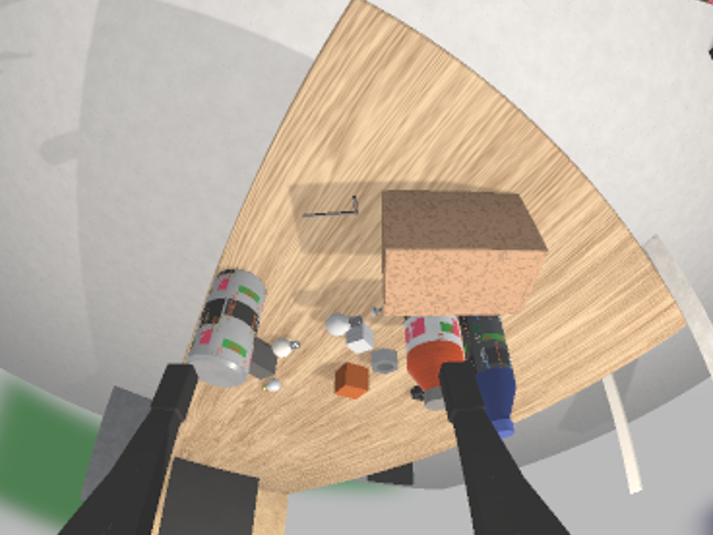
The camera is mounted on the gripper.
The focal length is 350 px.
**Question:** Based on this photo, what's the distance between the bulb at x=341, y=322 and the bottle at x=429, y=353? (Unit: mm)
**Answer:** 131

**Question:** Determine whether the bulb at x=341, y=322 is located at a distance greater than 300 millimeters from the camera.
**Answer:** yep

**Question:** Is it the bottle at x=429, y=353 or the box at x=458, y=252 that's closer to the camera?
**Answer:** box

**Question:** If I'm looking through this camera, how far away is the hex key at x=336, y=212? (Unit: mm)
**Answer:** 333

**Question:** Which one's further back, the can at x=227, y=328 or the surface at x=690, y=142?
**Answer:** surface at x=690, y=142

